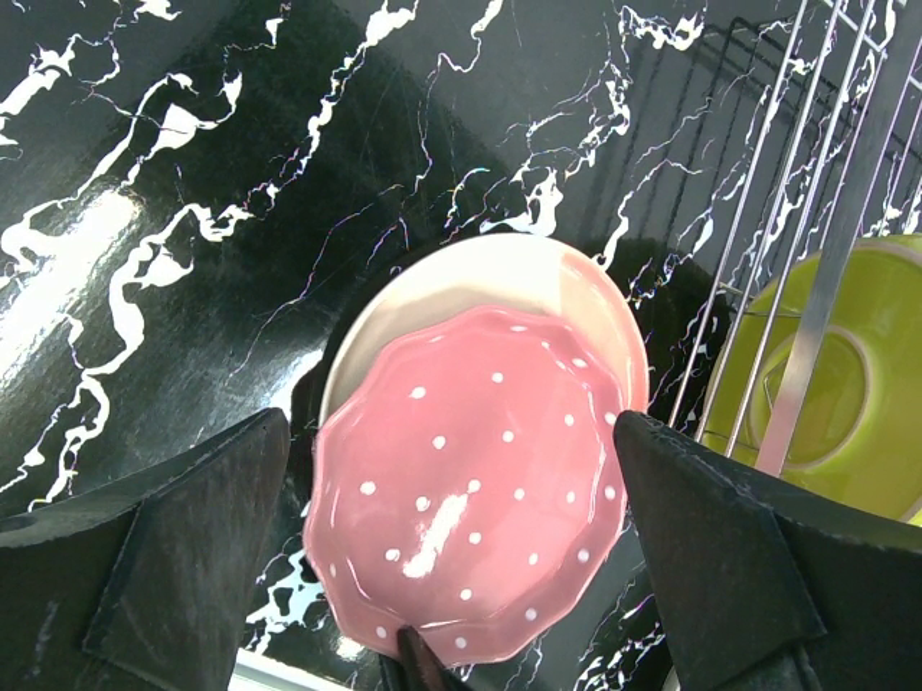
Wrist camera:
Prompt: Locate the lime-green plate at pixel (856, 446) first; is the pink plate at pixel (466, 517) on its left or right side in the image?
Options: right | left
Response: left

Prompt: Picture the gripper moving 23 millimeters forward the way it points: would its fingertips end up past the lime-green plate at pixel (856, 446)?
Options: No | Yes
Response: No

